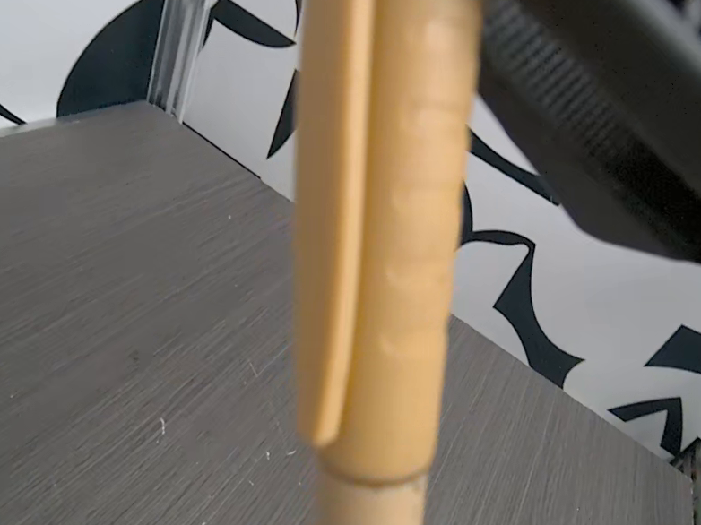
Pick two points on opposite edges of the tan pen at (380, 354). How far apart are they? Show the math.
Real size ≈ 1.4 cm
Edge pixels: (294, 350), (444, 357)
Size in pixels = √((444 - 294)² + (357 - 350)²) = 150 px
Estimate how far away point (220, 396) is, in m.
0.438
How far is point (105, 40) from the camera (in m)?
0.648
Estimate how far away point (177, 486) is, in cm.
37.1
